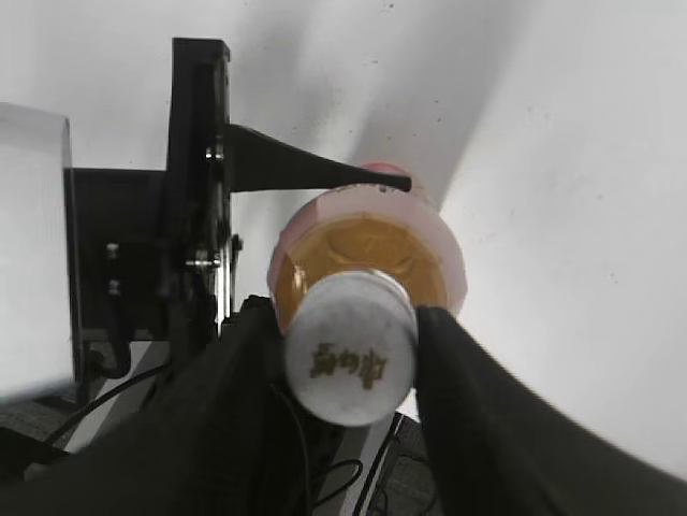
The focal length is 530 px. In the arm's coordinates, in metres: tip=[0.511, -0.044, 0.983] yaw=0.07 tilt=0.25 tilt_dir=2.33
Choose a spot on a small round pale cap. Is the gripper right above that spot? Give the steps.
Small round pale cap: at (352, 345)
Going straight down, the gripper lands at: (341, 349)
Gap right in the picture ~ 0.003 m
Gap up in the picture ~ 0.005 m
Picture right, in the arm's axes = (cos(yaw), sin(yaw)) = (cos(0.07), sin(0.07)) = (0.998, 0.070)
Picture up, in the arm's axes = (-sin(yaw), cos(yaw)) = (-0.070, 0.998)
Move = gap right * picture right + gap up * picture up = 0.003 * (0.998, 0.070) + 0.005 * (-0.070, 0.998) = (0.003, 0.005) m
Goal = tip + move = (0.511, -0.044) + (0.003, 0.005) = (0.514, -0.039) m
Distance to move = sqrt(0.003**2 + 0.005**2) = 0.006 m
Lined up (within 0.02 m)? 0.006 < 0.02, so yes
